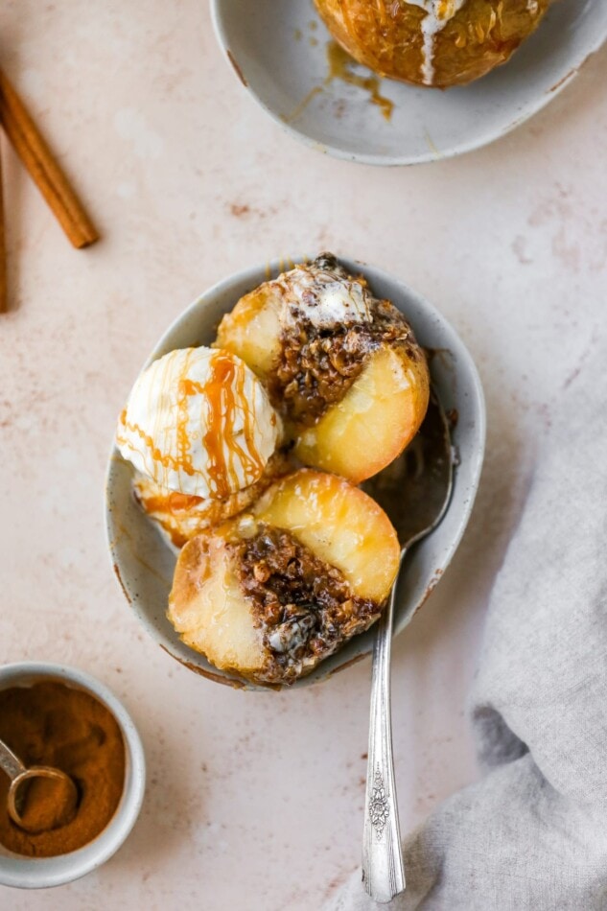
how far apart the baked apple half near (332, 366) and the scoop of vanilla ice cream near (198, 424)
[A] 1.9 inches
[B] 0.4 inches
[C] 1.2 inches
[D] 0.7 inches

A

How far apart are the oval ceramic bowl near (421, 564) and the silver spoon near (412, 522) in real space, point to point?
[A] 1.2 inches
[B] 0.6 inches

B

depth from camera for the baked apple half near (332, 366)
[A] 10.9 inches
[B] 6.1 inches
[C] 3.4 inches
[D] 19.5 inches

D

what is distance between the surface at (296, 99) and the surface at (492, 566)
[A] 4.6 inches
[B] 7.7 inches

B

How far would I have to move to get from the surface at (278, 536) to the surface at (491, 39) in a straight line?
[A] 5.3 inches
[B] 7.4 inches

B

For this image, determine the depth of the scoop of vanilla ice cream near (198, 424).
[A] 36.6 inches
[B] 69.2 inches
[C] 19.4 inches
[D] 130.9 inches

C

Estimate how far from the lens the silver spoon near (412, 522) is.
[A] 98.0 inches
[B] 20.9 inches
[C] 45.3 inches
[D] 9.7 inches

B

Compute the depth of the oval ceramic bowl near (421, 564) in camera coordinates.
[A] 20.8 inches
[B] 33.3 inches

A

